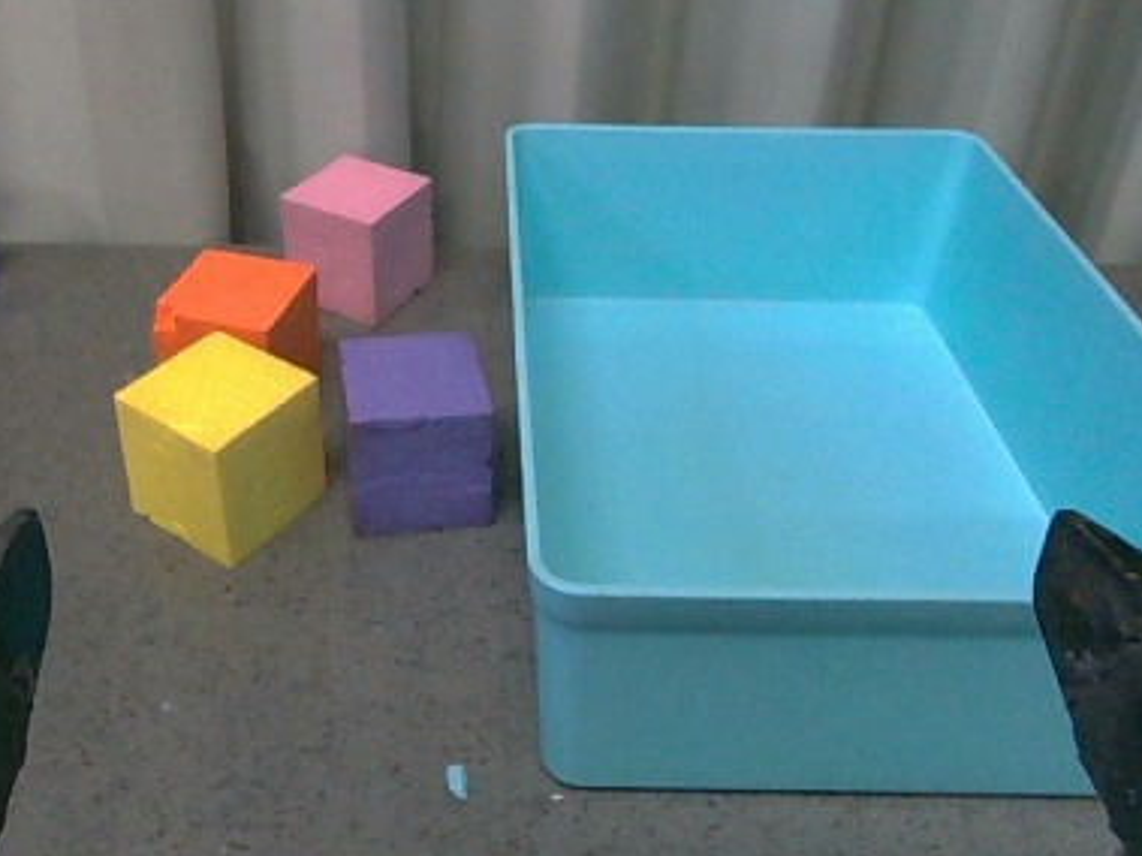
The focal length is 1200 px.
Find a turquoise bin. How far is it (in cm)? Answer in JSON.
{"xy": [824, 366], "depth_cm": 60.5}
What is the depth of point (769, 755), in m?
0.38
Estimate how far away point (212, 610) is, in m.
0.47
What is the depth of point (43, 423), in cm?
57.1
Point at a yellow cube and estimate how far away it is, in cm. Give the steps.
Location: (221, 432)
Edges: (170, 361), (282, 529)
Size in pixels = sqrt((282 - 170)^2 + (529 - 361)^2) = 202 px
Real size: about 8.4 cm
Depth = focal length * real size / size in pixels = 1200 * 8.4 / 202 = 49.9 cm
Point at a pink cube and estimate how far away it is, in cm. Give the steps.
Location: (354, 215)
Edges: (357, 158), (357, 317)
Size in pixels = 317 - 158 = 159 px
Real size: about 9.1 cm
Depth = focal length * real size / size in pixels = 1200 * 9.1 / 159 = 68.7 cm
